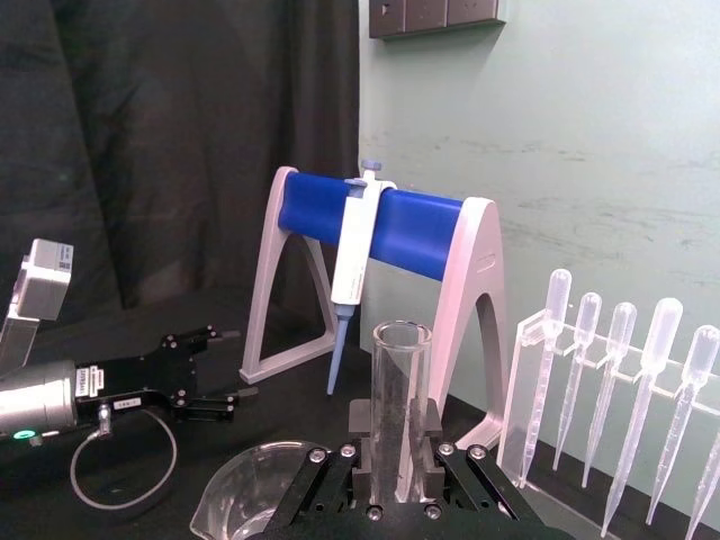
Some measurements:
| the dark curtain at (168, 114) depth estimate | 74.2 centimeters |
| range the dark curtain at (168, 114) to the surface at (65, 137) | 16.0 centimeters |
| distance camera to the surface at (349, 196) | 41.0 centimeters |
| proximity winner the surface at (65, 137) vs the surface at (440, 493) | The surface at (440, 493) |
| d(the surface at (440, 493), the surface at (118, 285)) | 77.2 centimeters |
| straight-line distance the surface at (26, 259) to the surface at (554, 41) | 70.6 centimeters |
| foreground pick, the surface at (118, 285) vs the surface at (554, 41) | The surface at (554, 41) |
| the surface at (378, 272) depth from viewpoint | 106.5 centimeters |
